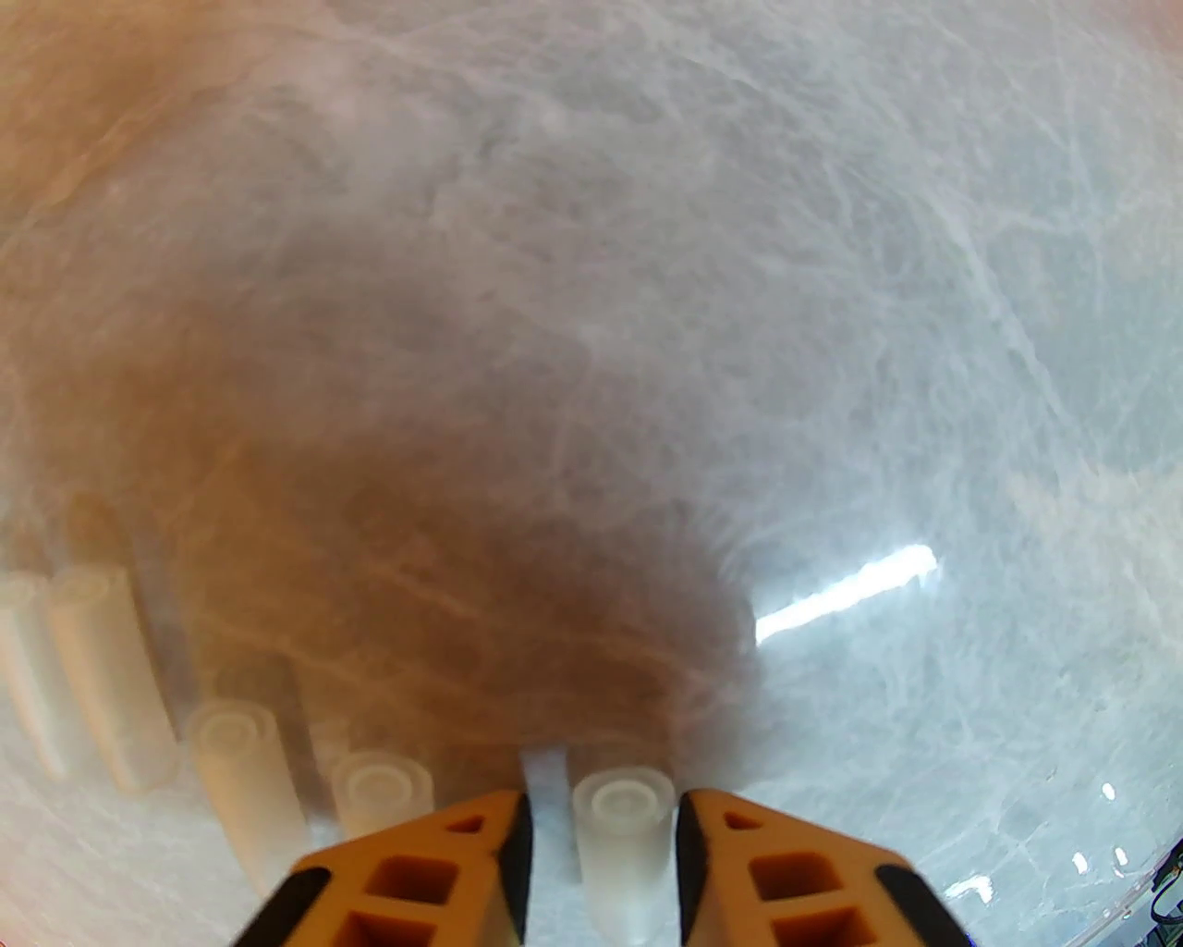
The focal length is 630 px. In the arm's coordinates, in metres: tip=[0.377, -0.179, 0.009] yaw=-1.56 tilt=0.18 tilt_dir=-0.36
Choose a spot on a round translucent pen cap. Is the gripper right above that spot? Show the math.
Round translucent pen cap: pixel (380, 791)
Spot straight below the gripper: (556, 784)
Gap right in the picture ≈ -0.027 m
Gap up in the picture ≈ 0.003 m
Picture right, in the arm's axes = (cos(yaw), sin(yaw)) = (cos(-1.56), sin(-1.56)) = (0.011, -1.000)
Picture up, in the arm's axes = (-sin(yaw), cos(yaw)) = (1.000, 0.011)
Move = gap right × picture right + gap up × picture up = -0.027 × (0.011, -1.000) + 0.003 × (1.000, 0.011) = (0.003, 0.027) m
Goal = tip + move = (0.377, -0.179) + (0.003, 0.027) = (0.380, -0.152) m
Distance to move = √(0.003² + 0.027²) = 0.027 m
Lined up (within 0.02 m)? 0.027 ≥ 0.02, so no
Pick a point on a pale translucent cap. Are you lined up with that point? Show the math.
Pale translucent cap: pixel (88, 607)
Spot straight below the gripper: (556, 784)
Gap right in the picture ≈ -0.070 m
Gap up in the picture ≈ 0.035 m
Picture right, in the arm's axes = (cos(yaw), sin(yaw)) = (cos(-1.56), sin(-1.56)) = (0.011, -1.000)
Picture up, in the arm's axes = (-sin(yaw), cos(yaw)) = (1.000, 0.011)
Move = gap right × picture right + gap up × picture up = -0.070 × (0.011, -1.000) + 0.035 × (1.000, 0.011) = (0.034, 0.070) m
Goal = tip + move = (0.377, -0.179) + (0.034, 0.070) = (0.411, -0.109) m
Distance to move = √(0.034² + 0.070²) = 0.078 m
Lined up (within 0.02 m)? 0.078 ≥ 0.02, so no
